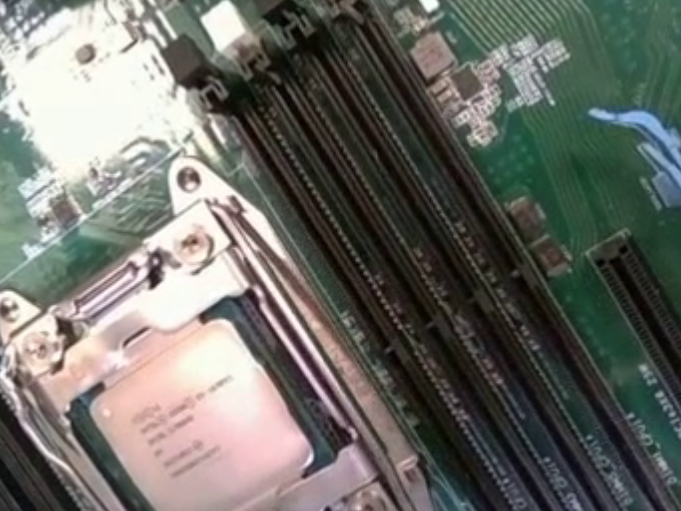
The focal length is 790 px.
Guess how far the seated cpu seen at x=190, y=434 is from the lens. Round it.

about 18 cm

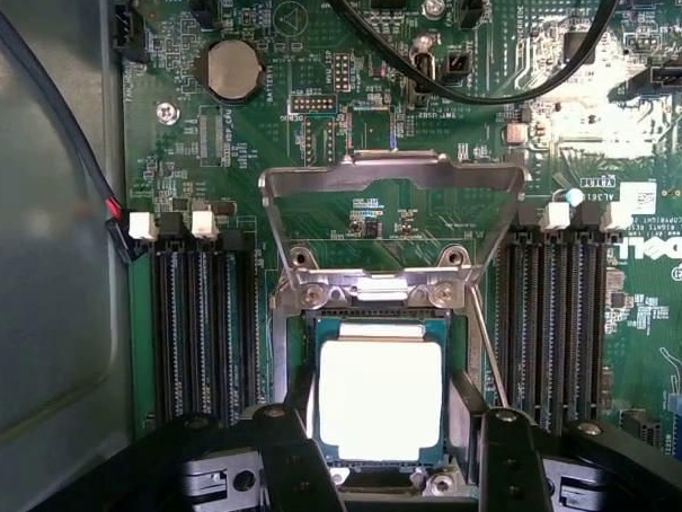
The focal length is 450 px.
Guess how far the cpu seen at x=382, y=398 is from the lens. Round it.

about 15 cm

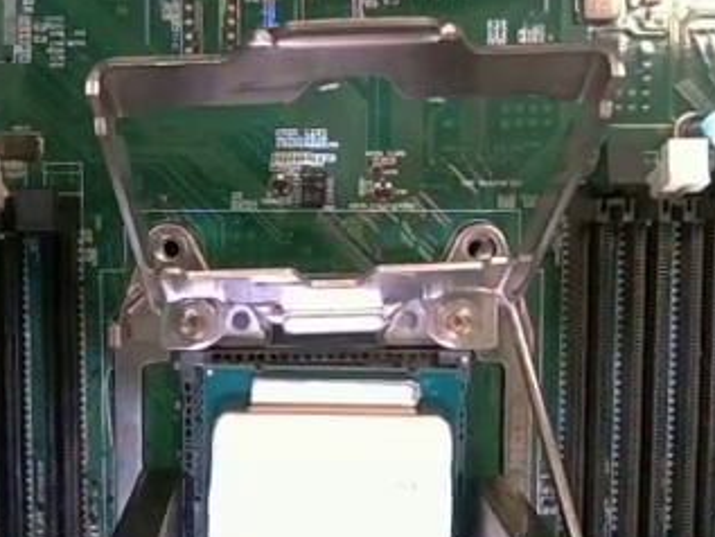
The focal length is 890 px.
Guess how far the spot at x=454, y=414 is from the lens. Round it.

about 16 cm

